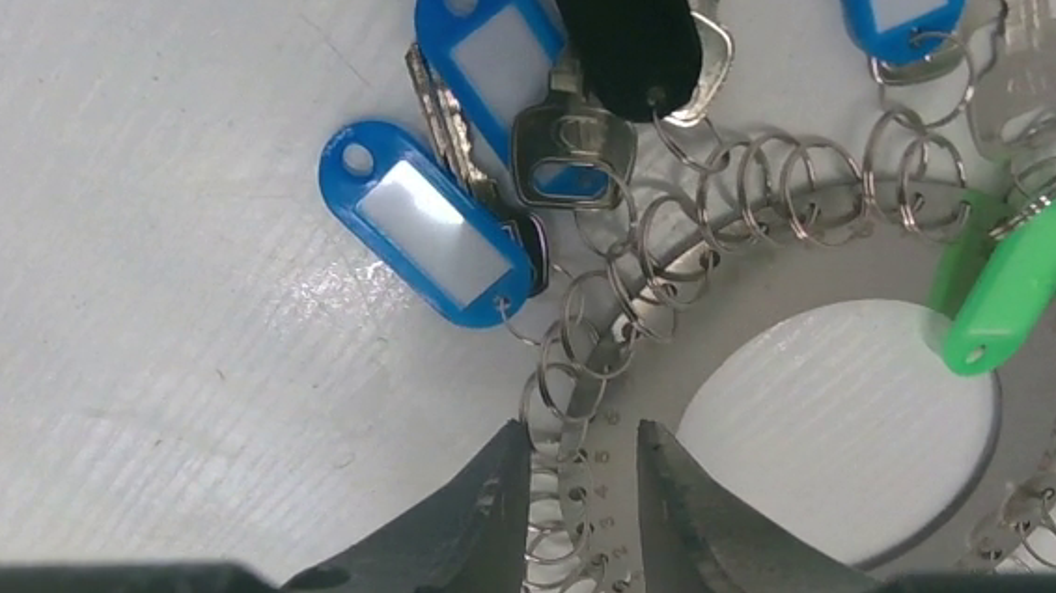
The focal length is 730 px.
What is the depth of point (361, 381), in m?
0.16
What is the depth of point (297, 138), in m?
0.14
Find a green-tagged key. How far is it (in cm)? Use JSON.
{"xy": [1023, 276], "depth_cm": 15.6}
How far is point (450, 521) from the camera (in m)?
0.09
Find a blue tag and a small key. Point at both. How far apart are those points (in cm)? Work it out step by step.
Blue tag: pixel (439, 239), depth: about 14.5 cm
Small key: pixel (446, 124), depth: about 13.7 cm
Difference in the image plane: about 2.1 cm
Depth difference = 14.5 - 13.7 = 0.8 cm
Straight-line distance = sqrt(difference in the image plane^2 + depth difference^2) = sqrt(2.1^2 + 0.8^2) = 2.2 cm
